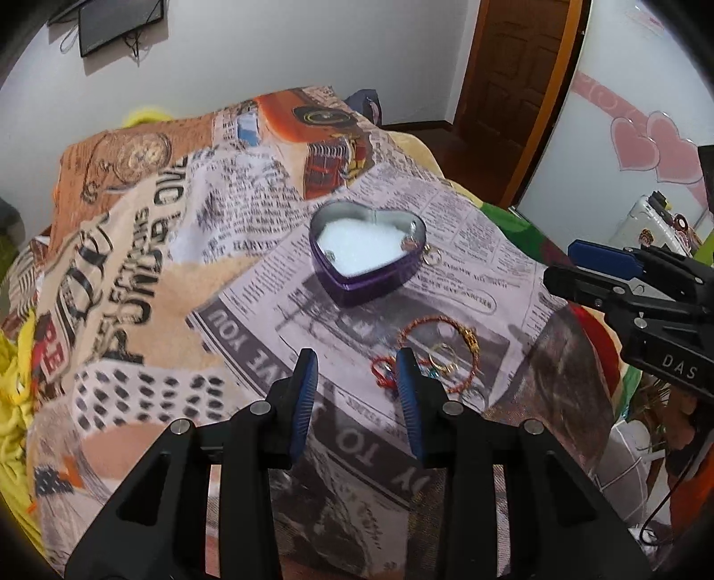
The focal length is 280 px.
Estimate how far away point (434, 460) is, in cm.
6.0
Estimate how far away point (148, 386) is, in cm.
13.5
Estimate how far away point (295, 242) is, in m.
0.26
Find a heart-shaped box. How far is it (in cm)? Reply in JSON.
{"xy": [348, 291], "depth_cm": 19.5}
